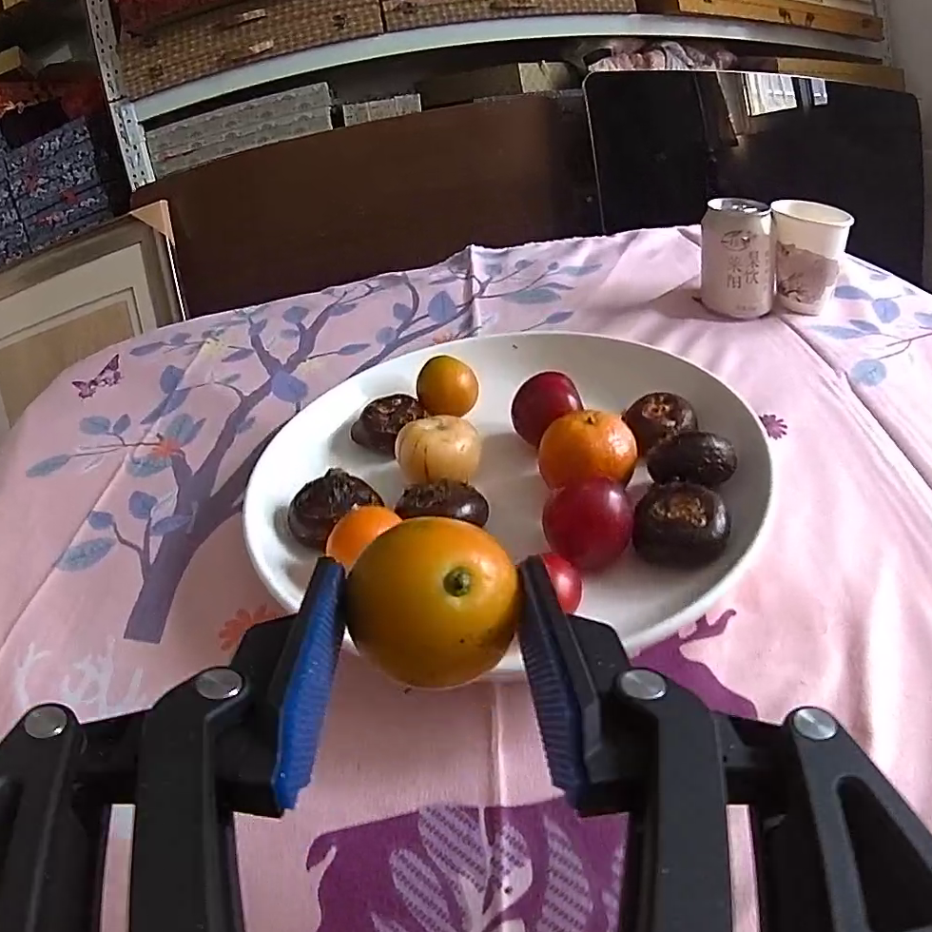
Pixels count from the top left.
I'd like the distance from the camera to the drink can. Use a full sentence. The range from the camera to the drink can is 40 centimetres.
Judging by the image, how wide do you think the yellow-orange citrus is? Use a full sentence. From the image, the width of the yellow-orange citrus is estimated at 3 centimetres.
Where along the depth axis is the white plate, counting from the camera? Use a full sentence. The camera sees the white plate at a depth of 23 centimetres.
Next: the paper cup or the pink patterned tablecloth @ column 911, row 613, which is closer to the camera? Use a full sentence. In the depth comparison of the paper cup and the pink patterned tablecloth, the closer one is the pink patterned tablecloth.
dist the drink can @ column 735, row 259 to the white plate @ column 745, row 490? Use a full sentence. The direct distance between the drink can and the white plate works out to 25 centimetres.
